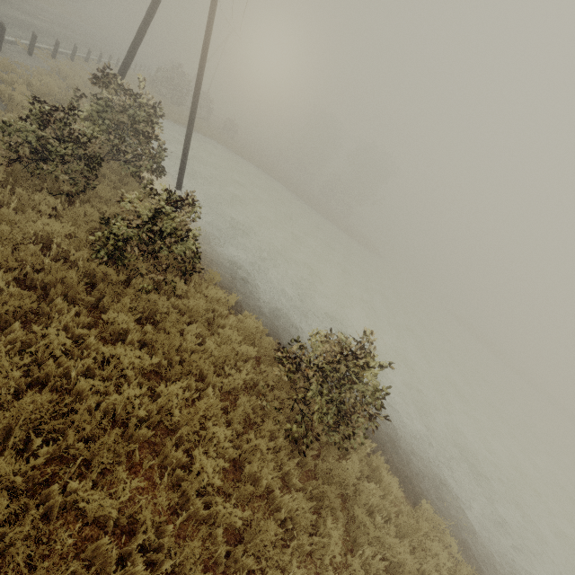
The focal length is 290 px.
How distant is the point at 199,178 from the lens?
1767 centimetres

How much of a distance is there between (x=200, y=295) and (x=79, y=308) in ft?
9.07

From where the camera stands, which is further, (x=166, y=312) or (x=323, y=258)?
(x=323, y=258)

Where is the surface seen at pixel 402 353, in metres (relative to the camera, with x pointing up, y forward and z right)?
(-3.93, 17.09, 6.81)

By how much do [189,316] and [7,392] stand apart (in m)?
3.49

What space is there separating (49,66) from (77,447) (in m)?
19.7

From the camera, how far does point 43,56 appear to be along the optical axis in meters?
15.2

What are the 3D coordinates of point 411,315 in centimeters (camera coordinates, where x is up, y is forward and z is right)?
(-283, 2880, 1237)

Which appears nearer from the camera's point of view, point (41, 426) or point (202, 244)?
point (41, 426)

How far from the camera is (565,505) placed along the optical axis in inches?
600

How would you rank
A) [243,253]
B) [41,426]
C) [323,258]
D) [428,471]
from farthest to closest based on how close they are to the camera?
[323,258], [243,253], [428,471], [41,426]

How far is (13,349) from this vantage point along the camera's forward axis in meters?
3.91

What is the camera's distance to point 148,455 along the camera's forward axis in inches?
166

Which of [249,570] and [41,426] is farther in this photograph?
[249,570]

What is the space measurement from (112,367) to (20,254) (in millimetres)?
2774

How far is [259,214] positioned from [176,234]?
1463cm

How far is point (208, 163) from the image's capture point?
22.5 meters

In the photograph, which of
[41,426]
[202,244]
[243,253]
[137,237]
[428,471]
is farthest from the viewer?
[243,253]

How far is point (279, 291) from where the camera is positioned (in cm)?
1213

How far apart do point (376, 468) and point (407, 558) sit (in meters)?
1.61

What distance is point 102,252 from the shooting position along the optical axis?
586 cm

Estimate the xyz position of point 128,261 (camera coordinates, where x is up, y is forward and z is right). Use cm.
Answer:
(59, 660, -366)
